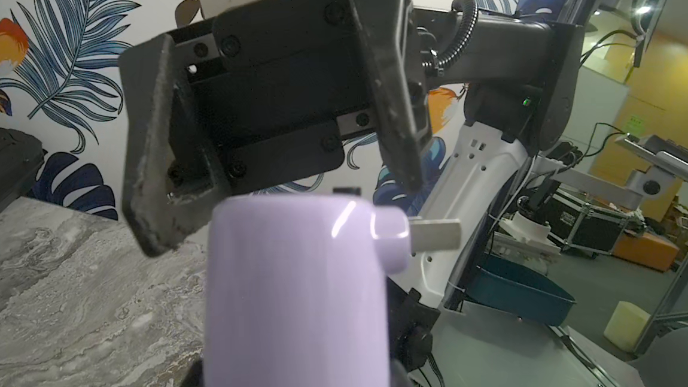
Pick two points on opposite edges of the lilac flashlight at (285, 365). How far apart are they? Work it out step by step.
Real size ≈ 3.4 cm
Endpoints: (203, 362), (391, 369)
Apparent size = √((391 − 203)² + (369 − 362)²) = 188 px
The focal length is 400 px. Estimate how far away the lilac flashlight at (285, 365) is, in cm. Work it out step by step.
Distance = focal length × real size ÷ apparent size = 400 × 3.4 ÷ 188 = 7.2 cm
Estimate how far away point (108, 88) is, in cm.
65.7
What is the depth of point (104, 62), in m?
0.65
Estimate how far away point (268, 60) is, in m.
0.16
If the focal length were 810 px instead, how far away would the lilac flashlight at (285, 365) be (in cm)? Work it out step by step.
Distance = focal length × real size ÷ apparent size = 810 × 3.4 ÷ 188 = 14.6 cm
